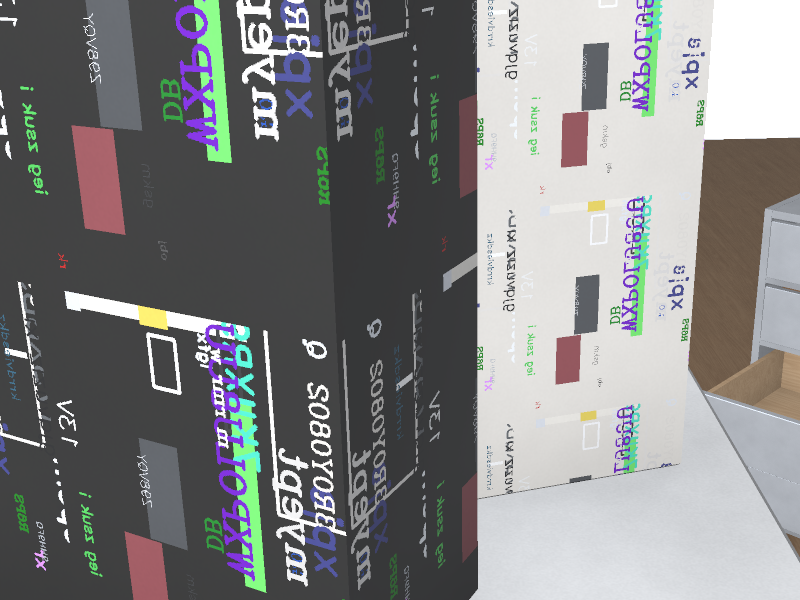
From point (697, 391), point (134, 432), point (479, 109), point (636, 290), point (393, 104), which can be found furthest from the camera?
point (697, 391)

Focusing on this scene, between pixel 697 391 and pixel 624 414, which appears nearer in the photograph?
pixel 624 414

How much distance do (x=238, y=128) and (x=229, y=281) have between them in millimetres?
28

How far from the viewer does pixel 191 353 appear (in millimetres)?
206

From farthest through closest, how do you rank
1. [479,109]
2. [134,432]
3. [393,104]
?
[479,109] → [134,432] → [393,104]

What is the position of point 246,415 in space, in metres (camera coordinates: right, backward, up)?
(-0.028, -0.204, -0.021)

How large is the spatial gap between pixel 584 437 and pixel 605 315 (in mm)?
36

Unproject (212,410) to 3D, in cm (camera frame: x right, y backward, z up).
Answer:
(-3.5, -20.8, -2.1)

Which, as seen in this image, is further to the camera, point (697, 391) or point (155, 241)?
point (697, 391)

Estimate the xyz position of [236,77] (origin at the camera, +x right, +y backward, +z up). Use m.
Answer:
(-0.027, -0.181, 0.037)

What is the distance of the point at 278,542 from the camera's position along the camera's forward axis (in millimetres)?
211

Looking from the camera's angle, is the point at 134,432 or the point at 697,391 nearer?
the point at 134,432

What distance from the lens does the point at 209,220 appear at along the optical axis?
0.635ft

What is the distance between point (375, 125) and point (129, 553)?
0.359 feet

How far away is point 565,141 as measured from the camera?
0.902ft

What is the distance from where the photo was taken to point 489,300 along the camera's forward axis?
284 millimetres

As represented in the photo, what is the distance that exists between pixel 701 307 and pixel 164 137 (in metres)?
2.891

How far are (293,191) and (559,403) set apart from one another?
0.140 meters

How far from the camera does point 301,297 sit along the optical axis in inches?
7.44

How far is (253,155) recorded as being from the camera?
18.4 centimetres

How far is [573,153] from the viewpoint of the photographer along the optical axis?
27.7cm

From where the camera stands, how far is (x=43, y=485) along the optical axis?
0.792 feet

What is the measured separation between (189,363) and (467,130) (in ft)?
0.235
